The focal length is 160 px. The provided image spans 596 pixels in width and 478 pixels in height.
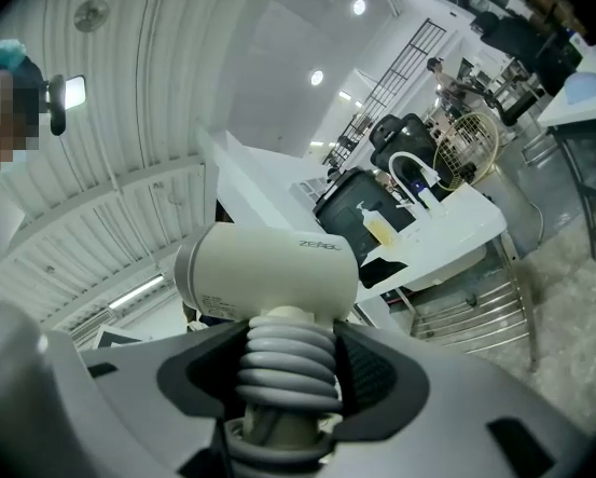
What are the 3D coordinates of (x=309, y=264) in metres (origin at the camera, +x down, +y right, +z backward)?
(0.016, 0.007, -0.100)

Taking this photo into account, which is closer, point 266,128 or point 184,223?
point 184,223

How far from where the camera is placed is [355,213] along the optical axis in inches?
46.54

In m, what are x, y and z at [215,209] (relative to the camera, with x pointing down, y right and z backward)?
(-0.528, -1.475, -2.678)

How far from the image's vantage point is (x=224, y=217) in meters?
3.031

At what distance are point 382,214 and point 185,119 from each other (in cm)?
223.4

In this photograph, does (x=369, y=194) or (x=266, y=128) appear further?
(x=266, y=128)

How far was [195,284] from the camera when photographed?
0.094 metres

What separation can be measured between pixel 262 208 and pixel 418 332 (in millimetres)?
1488

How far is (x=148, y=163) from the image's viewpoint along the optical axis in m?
1.410

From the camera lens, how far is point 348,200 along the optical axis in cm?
118.8

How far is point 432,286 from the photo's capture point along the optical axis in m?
0.938

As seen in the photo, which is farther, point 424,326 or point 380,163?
point 380,163

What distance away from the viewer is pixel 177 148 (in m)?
1.581

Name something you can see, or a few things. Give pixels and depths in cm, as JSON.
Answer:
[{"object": "cream barrel", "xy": [267, 275], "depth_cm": 9.7}]

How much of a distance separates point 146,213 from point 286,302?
9.537 ft

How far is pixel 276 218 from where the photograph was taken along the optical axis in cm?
125.0

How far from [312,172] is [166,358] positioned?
162.20 inches
